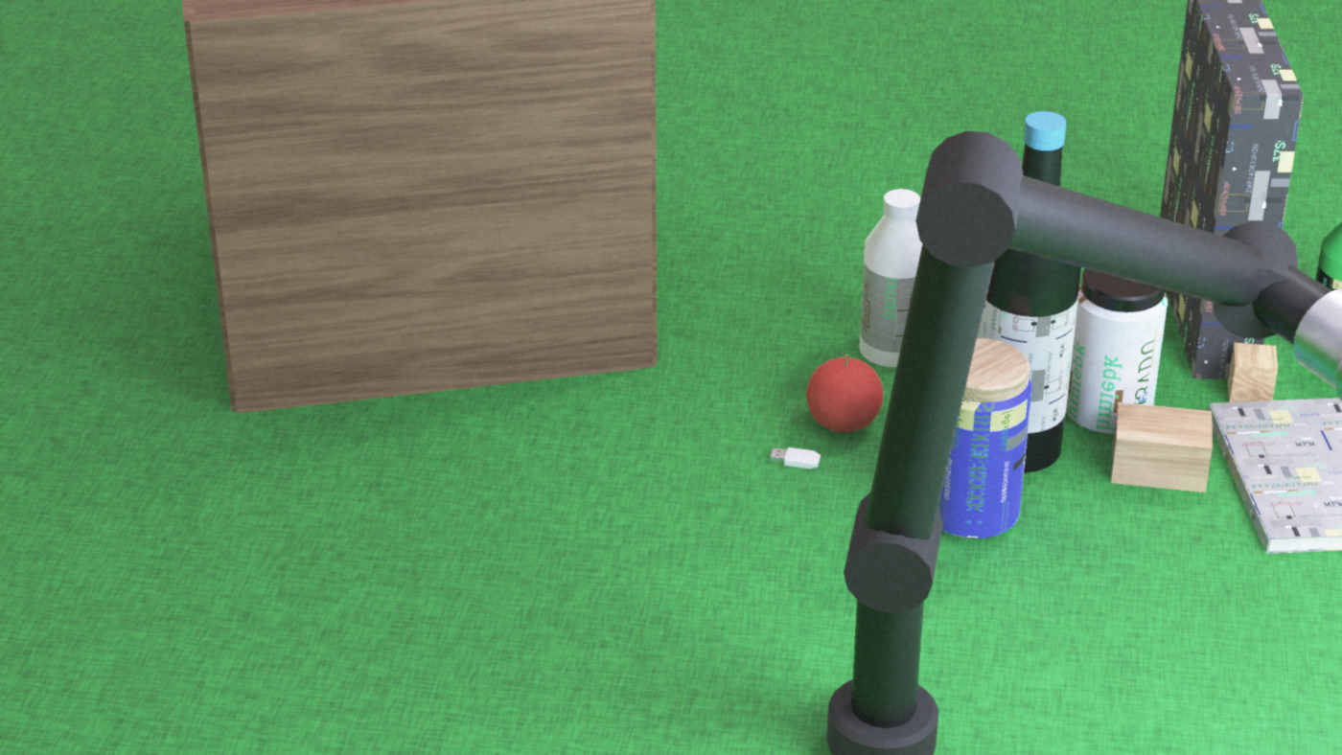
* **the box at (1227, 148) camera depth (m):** 1.97
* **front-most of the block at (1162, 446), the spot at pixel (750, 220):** block at (1162, 446)
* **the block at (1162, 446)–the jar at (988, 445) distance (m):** 0.17
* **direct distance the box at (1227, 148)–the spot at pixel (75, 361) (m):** 0.99
